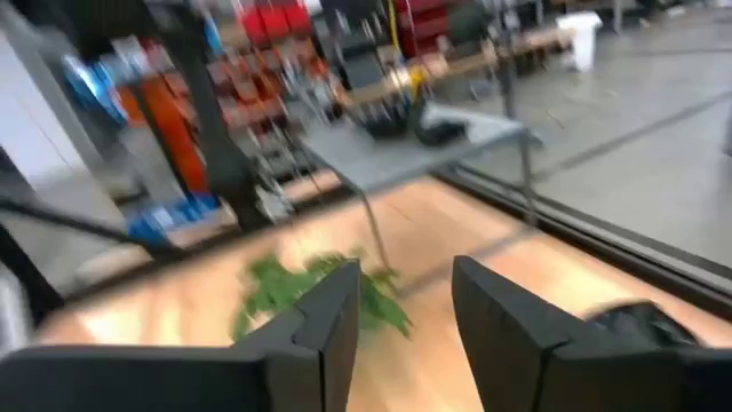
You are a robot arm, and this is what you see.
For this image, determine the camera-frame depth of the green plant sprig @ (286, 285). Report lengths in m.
Its depth is about 0.316m.

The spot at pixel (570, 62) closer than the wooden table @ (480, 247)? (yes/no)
No.

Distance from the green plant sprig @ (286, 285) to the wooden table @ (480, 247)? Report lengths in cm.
Estimated: 29.8cm.

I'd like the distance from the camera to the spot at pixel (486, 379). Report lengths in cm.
I'd estimate 8.1cm.

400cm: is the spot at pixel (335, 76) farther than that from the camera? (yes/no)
No.

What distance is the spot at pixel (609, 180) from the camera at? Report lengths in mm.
Looks like 2175mm.

